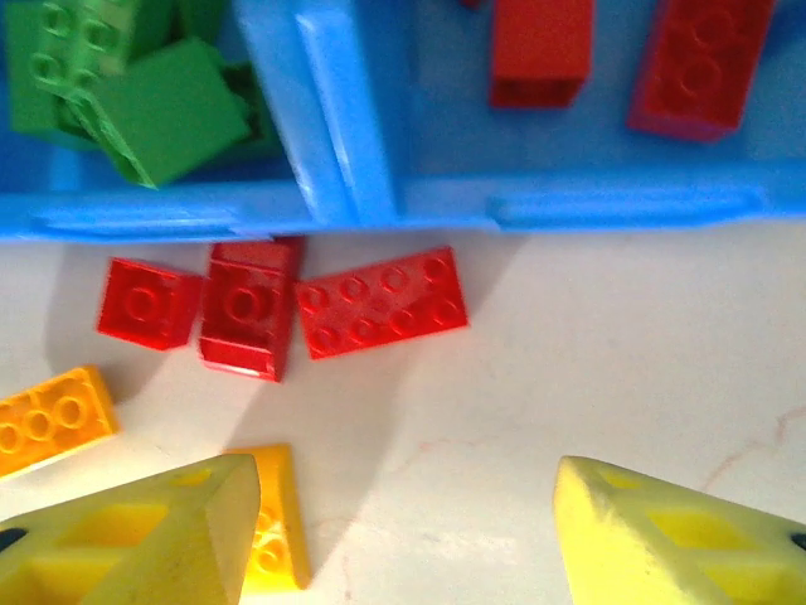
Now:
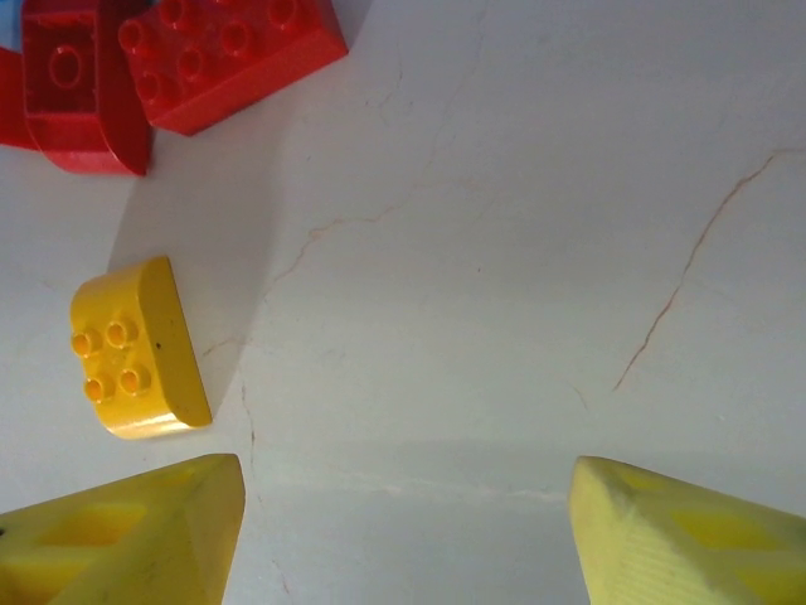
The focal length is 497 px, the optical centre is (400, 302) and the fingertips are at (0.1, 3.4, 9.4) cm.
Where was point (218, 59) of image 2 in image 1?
[380, 330]
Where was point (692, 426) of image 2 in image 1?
out of view
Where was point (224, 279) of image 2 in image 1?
[340, 469]
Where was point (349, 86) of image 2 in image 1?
[465, 347]
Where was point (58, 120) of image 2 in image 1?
[230, 346]
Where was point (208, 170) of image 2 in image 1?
[335, 385]
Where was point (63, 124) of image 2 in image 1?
[232, 348]
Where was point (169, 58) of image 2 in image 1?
[337, 319]
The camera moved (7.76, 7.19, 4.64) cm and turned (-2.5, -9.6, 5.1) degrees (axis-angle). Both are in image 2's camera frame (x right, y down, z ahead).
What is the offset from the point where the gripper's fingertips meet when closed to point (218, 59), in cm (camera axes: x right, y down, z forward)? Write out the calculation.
In image 1: (380, 330)
Lens distortion: small
Corrected for the turn = (380, 330) rotated by (2.5, 9.6, -5.1) degrees = (465, 306)
Shift in x = 465 − 218 = 247 px
Pixels from centre = 465 − 400 = 65 px
Depth = (focal length × move right − pixels from centre × move ahead) / shift = (497 × 7.76 − 65 × 4.64) / 247 = (3856.72 − 301.6) / 247 = 3555.12 / 247 = 14.4 cm
Right of the camera = (x − centre x) × depth / focal length = (218 − 400) × 14.4 / 497 = -5.3 cm
Down from the camera = (y − centre y) × depth / focal length = (59 − 302) × 14.4 / 497 = -7.0 cm
From the fingertips = (right, down, depth) − fingertips = (-5.3, -7.0, 14.4) − (0.1, 3.4, 9.4) = (-5.4, -10.4, 5.0) cm
Would closing now pinch that exact spot? no
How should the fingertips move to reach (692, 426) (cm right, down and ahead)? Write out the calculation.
In image 1: out of view, so can't triangulate
Depth ≈ 13.5 cm
Right of the camera = (x − centre x) × depth / focal length = (692 − 400) × 13.5 / 497 = 7.9 cm
Down from the camera = (y − centre y) × depth / focal length = (426 − 302) × 13.5 / 497 = 3.4 cm
From the fingertips = (right, down, depth) − fingertips = (7.9, 3.4, 13.5) − (0.1, 3.4, 9.4) = (7.8, 0.0, 4.1) cm
Would closing now pinch that exact spot? no
